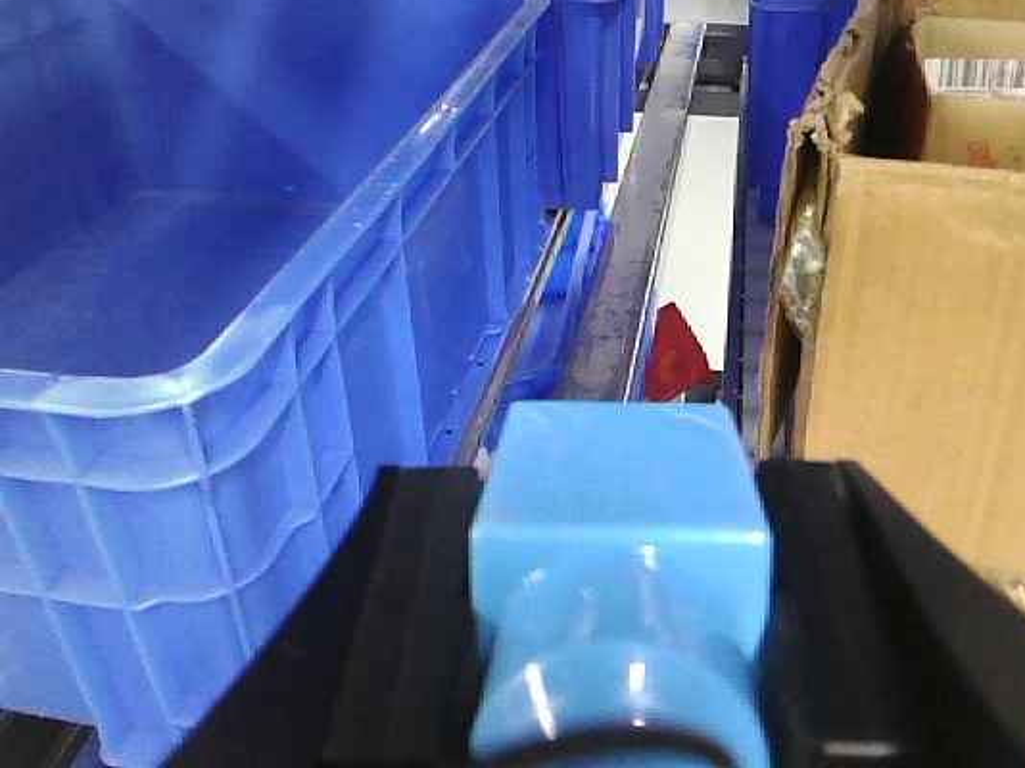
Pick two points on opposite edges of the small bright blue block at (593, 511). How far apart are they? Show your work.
Actual size ~ 2.8 cm
Edge pixels: (485, 497), (768, 536)
Size in pixels = sqrt((768 - 485)**2 + (536 - 497)**2) = 286 px
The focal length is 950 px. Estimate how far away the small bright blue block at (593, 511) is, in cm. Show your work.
Distance from the camera = focal length * actual size / size in pixels = 950 * 2.8 / 286 = 9.3 cm
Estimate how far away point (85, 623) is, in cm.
28.1
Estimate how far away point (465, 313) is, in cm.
48.1
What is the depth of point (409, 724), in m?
0.07
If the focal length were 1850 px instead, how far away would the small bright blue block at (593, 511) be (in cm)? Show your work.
Distance from the camera = focal length * actual size / size in pixels = 1850 * 2.8 / 286 = 18.1 cm
